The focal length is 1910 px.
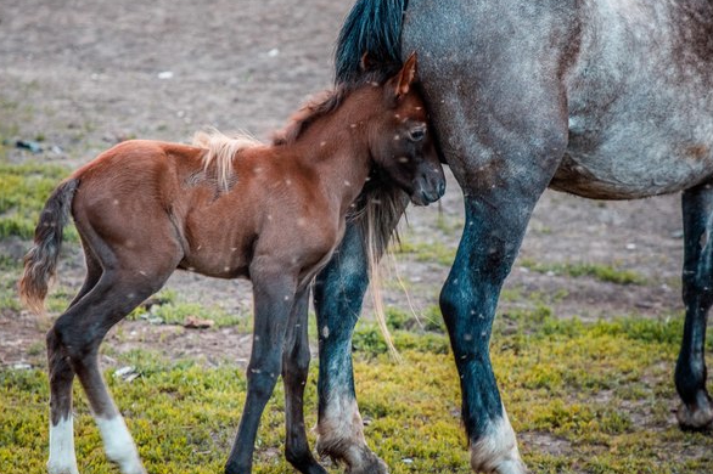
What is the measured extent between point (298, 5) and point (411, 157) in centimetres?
2233

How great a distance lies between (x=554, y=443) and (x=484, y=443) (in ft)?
6.67

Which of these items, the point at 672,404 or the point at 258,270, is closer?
the point at 258,270

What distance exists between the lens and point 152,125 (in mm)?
21297

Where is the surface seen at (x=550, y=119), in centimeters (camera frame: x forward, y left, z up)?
(884, -90, 54)

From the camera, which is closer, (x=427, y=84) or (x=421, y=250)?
(x=427, y=84)

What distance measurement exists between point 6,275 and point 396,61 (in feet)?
19.9

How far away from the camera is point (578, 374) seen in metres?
12.7

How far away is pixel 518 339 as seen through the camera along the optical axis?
1371 centimetres

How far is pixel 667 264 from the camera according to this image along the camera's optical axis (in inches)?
679

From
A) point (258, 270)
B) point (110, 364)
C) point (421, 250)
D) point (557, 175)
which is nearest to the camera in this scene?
point (258, 270)

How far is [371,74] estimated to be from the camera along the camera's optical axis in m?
9.05

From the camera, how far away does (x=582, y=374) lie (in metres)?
12.7

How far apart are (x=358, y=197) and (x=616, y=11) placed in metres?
1.58

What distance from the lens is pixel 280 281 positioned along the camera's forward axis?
328 inches

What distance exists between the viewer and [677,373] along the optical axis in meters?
11.7

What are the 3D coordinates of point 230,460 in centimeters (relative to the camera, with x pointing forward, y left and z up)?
(831, 55, -97)

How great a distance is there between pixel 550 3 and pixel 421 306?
579cm

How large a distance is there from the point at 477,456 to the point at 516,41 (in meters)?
1.95

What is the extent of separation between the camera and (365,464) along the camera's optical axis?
9.40 meters

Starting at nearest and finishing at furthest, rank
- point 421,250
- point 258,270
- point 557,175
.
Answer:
1. point 258,270
2. point 557,175
3. point 421,250

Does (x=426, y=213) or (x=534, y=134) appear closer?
(x=534, y=134)

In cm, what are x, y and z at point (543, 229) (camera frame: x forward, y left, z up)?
(1835, -179, 8)
